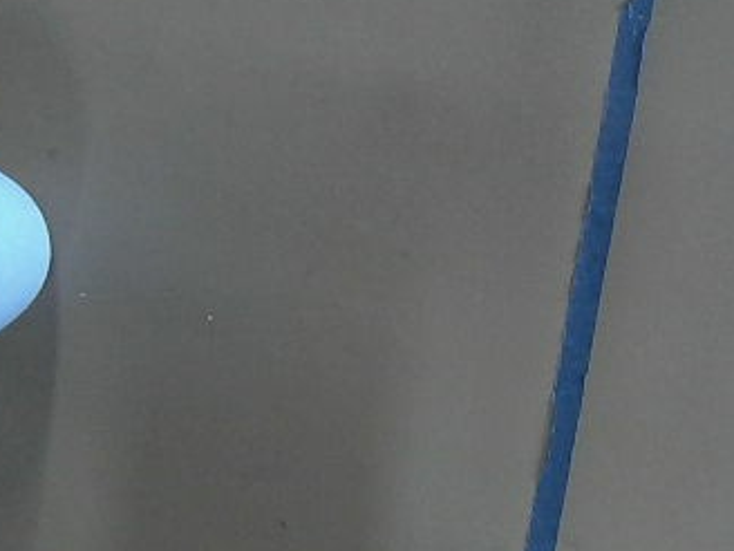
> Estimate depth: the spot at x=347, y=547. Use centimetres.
35.1
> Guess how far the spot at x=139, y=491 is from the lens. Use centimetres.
36.1
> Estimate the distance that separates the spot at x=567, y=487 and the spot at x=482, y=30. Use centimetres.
15.4
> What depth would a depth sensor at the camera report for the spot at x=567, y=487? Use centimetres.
34.0
